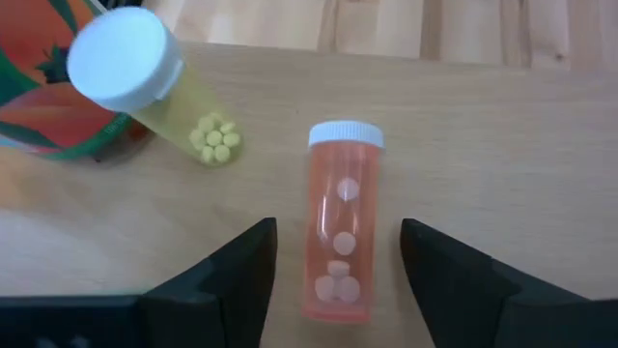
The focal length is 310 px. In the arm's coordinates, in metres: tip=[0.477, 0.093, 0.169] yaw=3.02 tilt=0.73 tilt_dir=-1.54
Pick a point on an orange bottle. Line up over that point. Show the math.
Orange bottle: at (340, 288)
Spot straight below the gripper: (341, 234)
Offset right in the picture ≈ -0.001 m
Offset up in the picture ≈ -0.018 m
Picture right, in the arm's axes = (cos(yaw), sin(yaw)) = (cos(3.02), sin(3.02)) = (-0.993, 0.121)
Picture up, in the arm's axes = (-sin(yaw), cos(yaw)) = (-0.121, -0.993)
Move = offset right * picture right + offset up * picture up = -0.001 * (-0.993, 0.121) + (-0.018) * (-0.121, -0.993) = (0.003, 0.018) m
Target = tip + move = (0.477, 0.093) + (0.003, 0.018) = (0.480, 0.111) m
Length of the move = sqrt(0.003^2 + 0.018^2) = 0.018 m
Lined up before the move (within 0.02 m)? 0.018 < 0.02, so yes
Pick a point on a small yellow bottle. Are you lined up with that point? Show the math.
Small yellow bottle: at (129, 72)
Spot straight below the gripper: (341, 234)
Offset right in the picture ≈ -0.045 m
Offset up in the picture ≈ 0.027 m
Picture right, in the arm's axes = (cos(yaw), sin(yaw)) = (cos(3.02), sin(3.02)) = (-0.993, 0.121)
Picture up, in the arm's axes = (-sin(yaw), cos(yaw)) = (-0.121, -0.993)
Move = offset right * picture right + offset up * picture up = -0.045 * (-0.993, 0.121) + 0.027 * (-0.121, -0.993) = (0.041, -0.032) m
Target = tip + move = (0.477, 0.093) + (0.041, -0.032) = (0.518, 0.061) m
Length of the move = sqrt(0.041^2 + (-0.032)^2) = 0.052 m
Lined up (within 0.02 m)? 0.052 >= 0.02, so no
